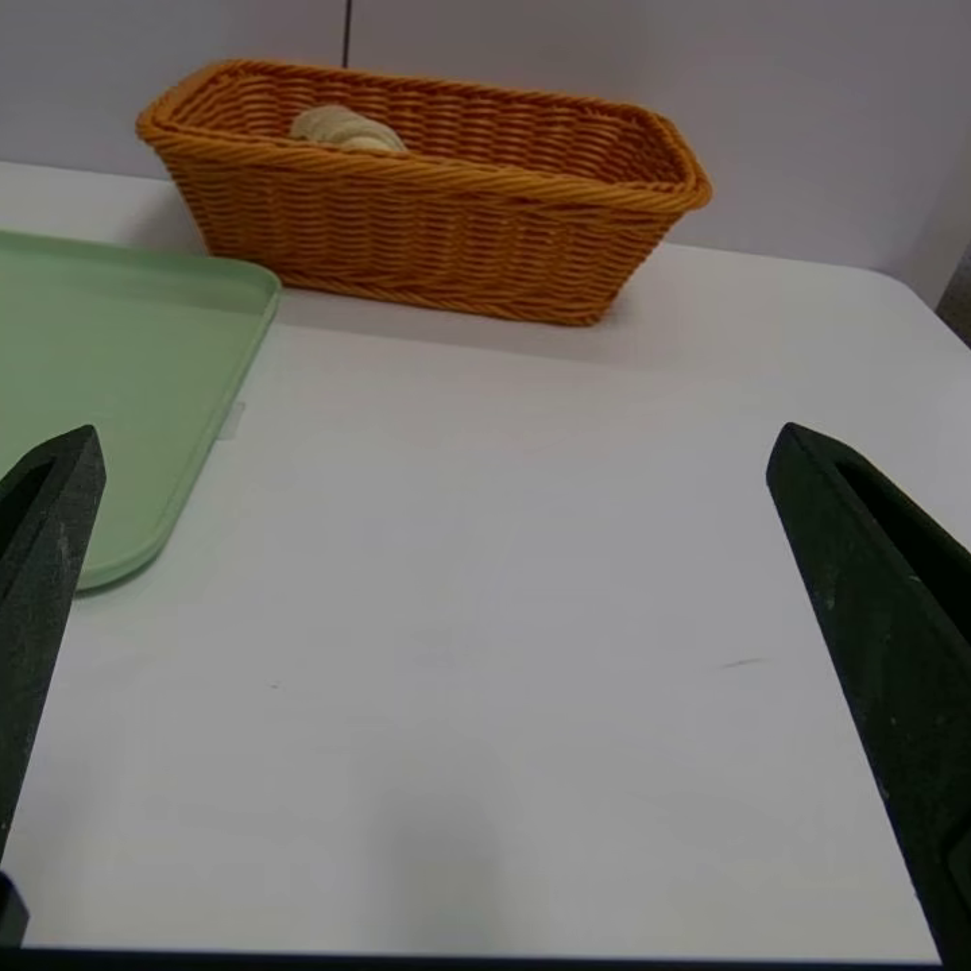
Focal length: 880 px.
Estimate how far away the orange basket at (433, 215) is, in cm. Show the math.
True size ≈ 26.1 cm
Edges: (151, 149), (673, 227)
Size in the image = sqrt((673 - 151)^2 + (227 - 149)^2) = 528 px
Depth = focal length * true size / size in the image = 880 * 26.1 / 528 = 43.5 cm
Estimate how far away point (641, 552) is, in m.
0.33
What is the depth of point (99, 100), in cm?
60.8
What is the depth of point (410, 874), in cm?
22.1
